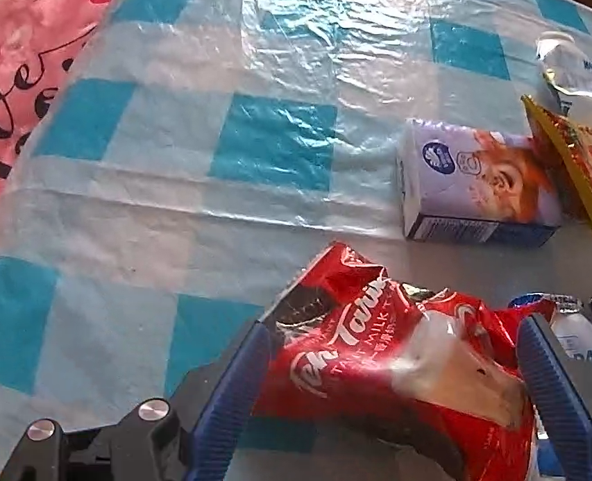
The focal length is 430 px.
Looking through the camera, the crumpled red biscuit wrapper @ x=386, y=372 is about 10.9 centimetres away.
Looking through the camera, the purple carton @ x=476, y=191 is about 16.6 centimetres away.
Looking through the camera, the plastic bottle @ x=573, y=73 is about 22.8 centimetres away.
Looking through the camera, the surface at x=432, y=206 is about 16.4 centimetres away.
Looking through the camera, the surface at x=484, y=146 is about 17.7 centimetres away.
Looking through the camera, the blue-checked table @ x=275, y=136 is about 20.5 centimetres away.
